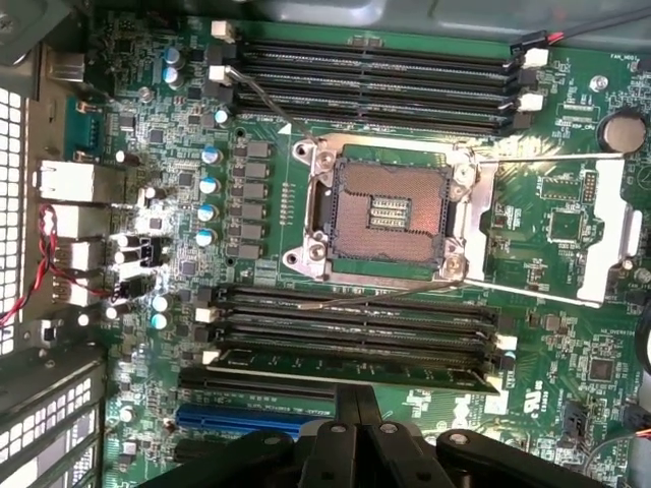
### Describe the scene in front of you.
You are looking down at a green circuit board inside an open metal computer case. An open square socket sits near the middle, with rows of long black slots above and below it. Your black gripper reaches in from the bottom edge.

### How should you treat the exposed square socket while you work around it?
Keep your gripper off its delicate contacts, because they bend easily.

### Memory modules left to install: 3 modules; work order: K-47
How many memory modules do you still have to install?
3 modules

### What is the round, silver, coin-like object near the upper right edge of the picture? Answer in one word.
Battery

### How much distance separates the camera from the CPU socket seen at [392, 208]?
206 millimetres

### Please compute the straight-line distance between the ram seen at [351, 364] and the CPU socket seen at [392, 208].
82 millimetres

